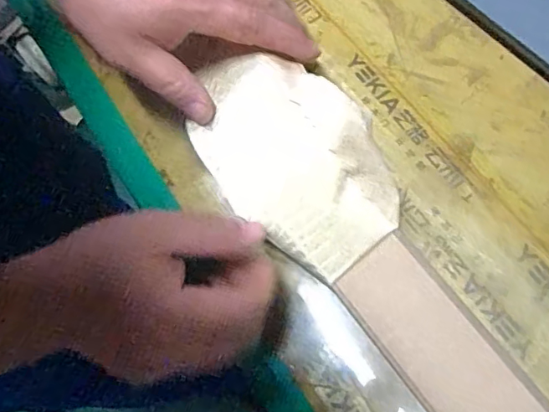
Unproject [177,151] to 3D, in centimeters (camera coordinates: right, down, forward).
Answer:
(-7.4, -4.3, 41.3)

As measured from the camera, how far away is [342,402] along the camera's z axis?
12.90 inches

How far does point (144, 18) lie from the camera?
1.033 feet

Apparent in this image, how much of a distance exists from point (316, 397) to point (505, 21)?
1.019 ft

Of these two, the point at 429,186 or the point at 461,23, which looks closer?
the point at 429,186

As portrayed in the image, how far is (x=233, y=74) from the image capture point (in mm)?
348

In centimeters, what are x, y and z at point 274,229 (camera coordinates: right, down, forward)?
(0.1, 1.5, 33.3)

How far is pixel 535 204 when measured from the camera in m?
0.341

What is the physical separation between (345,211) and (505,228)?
12.0 centimetres

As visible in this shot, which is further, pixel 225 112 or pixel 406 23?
pixel 406 23

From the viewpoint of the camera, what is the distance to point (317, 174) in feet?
1.050

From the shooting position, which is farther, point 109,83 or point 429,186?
point 109,83

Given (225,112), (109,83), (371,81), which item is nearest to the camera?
(225,112)

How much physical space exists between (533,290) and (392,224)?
0.353 feet

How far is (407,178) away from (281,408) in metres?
0.178

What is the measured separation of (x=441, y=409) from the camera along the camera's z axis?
29.6 centimetres

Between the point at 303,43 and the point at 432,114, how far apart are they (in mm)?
115

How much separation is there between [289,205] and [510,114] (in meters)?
0.187

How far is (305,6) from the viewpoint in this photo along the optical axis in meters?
0.434

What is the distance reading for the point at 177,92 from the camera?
338mm

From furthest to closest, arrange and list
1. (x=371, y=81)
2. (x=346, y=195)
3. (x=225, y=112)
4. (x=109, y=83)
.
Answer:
(x=109, y=83)
(x=371, y=81)
(x=225, y=112)
(x=346, y=195)

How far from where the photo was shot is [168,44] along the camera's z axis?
336mm

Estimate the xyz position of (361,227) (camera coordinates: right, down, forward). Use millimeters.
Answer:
(56, 14, 320)
